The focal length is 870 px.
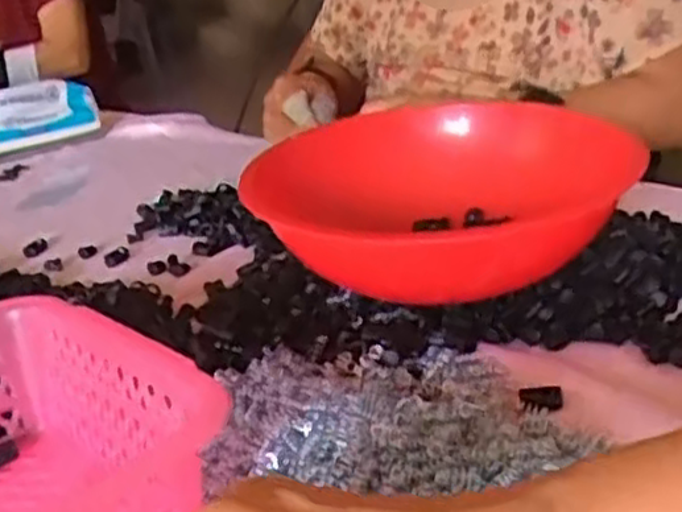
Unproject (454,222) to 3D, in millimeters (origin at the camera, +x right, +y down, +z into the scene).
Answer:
(82, -24, 629)

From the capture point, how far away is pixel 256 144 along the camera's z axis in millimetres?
970

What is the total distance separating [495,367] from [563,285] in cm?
7.5

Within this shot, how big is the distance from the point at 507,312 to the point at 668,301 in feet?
0.320

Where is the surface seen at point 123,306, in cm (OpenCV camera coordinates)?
(-15.1, 3.5, 60.9)

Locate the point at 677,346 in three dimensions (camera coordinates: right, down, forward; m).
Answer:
(0.189, 0.051, 0.484)

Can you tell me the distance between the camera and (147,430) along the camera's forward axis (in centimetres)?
40.1

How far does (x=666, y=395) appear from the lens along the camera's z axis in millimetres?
450

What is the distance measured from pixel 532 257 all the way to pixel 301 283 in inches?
6.47

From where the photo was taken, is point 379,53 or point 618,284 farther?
point 379,53

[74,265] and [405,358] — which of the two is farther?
[74,265]

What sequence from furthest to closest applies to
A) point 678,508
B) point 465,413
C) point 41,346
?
point 41,346 > point 465,413 > point 678,508

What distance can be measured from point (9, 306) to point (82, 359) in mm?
60

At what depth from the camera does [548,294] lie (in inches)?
20.77

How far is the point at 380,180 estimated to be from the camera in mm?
629

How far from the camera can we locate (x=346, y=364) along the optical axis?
488mm

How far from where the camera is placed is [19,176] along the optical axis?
3.289ft

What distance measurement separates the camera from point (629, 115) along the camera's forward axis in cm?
86.6

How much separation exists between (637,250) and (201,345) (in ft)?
0.910

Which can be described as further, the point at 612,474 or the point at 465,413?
the point at 465,413

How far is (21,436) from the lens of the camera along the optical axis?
0.485 m

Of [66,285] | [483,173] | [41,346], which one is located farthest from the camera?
[66,285]

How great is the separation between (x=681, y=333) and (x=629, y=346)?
31mm
